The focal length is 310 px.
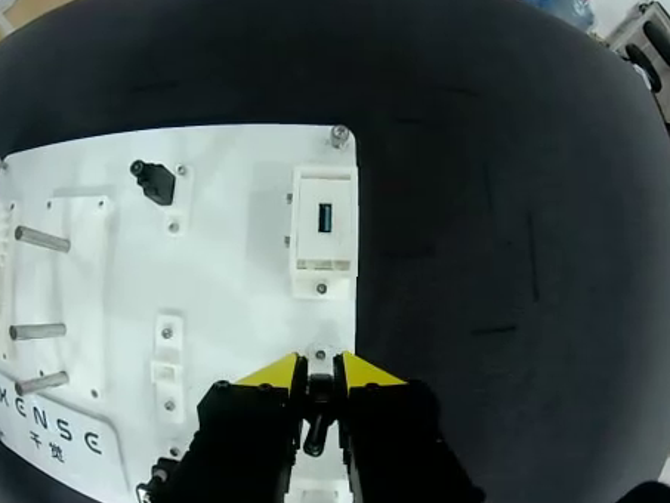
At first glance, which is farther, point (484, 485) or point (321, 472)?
point (484, 485)

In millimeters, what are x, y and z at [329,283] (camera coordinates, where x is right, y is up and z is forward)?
(-3, -15, 143)

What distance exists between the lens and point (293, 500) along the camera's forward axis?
11.0 cm

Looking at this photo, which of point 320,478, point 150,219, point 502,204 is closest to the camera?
point 320,478

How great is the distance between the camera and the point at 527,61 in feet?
0.61

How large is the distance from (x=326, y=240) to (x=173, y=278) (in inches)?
3.10

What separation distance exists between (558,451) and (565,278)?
131mm

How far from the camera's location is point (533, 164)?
0.18 meters

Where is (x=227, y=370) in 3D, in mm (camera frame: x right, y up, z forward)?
(-51, -56, 134)

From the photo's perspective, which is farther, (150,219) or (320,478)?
(150,219)

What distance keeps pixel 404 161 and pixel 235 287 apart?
0.11m

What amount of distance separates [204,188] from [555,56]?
1.016 feet

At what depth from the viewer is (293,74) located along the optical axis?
0.553 ft

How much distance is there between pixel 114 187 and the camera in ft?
0.47

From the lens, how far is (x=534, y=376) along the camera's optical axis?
15.8 centimetres

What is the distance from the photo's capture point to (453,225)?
166 millimetres

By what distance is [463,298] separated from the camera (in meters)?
0.16
